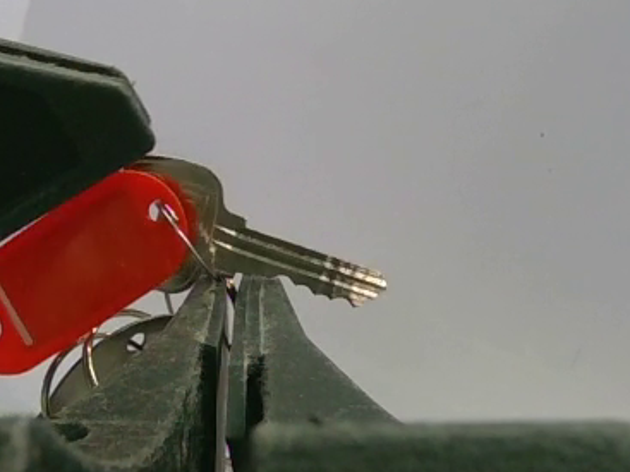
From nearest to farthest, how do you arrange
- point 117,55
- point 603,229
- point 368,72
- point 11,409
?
point 603,229, point 368,72, point 117,55, point 11,409

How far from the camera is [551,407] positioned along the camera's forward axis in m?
0.671

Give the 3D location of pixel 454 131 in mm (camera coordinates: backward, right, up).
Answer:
(-666, 122, 94)

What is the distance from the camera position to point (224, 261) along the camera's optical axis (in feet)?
0.459

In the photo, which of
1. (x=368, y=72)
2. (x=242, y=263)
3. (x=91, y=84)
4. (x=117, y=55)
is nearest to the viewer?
(x=91, y=84)

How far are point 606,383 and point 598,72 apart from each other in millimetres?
263

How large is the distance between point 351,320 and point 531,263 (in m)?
0.173

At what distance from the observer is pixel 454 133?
666mm

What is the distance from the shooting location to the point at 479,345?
68.3cm

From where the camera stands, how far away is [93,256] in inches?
5.33

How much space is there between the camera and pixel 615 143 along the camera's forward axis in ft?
2.059

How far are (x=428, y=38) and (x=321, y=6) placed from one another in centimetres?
10.5

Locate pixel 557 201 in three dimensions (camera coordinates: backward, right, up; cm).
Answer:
(-64.7, 20.6, 3.0)

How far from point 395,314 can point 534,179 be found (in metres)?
0.175

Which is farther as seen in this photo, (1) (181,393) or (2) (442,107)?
(2) (442,107)

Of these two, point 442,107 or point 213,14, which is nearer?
point 442,107

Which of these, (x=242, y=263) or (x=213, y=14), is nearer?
(x=242, y=263)

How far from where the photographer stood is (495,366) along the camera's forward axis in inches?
26.84

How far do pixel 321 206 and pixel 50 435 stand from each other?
0.672 meters

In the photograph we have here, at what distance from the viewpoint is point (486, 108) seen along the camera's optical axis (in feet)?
2.149

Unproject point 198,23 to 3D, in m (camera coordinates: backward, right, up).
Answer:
(-0.729, -0.117, 0.213)

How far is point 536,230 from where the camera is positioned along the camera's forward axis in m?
0.655

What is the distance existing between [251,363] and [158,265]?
0.044 metres
